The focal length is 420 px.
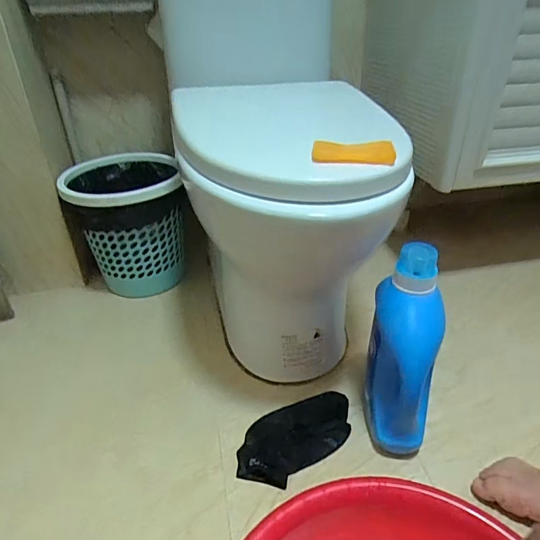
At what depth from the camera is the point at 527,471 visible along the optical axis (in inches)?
22.92

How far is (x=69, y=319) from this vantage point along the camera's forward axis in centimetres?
91.8

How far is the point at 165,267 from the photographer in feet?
3.128

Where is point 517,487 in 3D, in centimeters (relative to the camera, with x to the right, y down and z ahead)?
(32.8, 28.9, 55.0)

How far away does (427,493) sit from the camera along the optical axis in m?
0.469

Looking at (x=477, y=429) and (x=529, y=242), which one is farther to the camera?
(x=529, y=242)

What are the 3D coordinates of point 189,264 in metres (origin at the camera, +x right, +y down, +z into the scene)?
(-0.191, -0.013, 0.981)

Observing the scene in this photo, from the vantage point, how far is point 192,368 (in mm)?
786

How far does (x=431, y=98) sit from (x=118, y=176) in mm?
780

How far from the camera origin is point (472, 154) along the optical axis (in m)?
0.784

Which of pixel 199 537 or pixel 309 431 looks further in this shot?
pixel 309 431

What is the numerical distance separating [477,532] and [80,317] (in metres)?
0.822

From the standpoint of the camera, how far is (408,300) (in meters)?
0.590

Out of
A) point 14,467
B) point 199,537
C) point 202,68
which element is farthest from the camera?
point 202,68

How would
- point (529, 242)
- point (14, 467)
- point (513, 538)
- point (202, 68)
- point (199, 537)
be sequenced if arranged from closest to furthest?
point (513, 538) → point (199, 537) → point (14, 467) → point (529, 242) → point (202, 68)

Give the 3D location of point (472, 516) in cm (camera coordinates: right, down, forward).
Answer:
(22.2, 27.0, 45.5)

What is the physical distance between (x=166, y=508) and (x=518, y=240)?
0.971 meters

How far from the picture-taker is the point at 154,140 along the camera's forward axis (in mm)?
1097

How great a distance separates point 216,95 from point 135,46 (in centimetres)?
25.5

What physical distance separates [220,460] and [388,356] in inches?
11.88

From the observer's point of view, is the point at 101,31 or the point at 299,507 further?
the point at 101,31

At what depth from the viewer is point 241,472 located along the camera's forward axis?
620 mm

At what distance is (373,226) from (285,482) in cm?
39.1
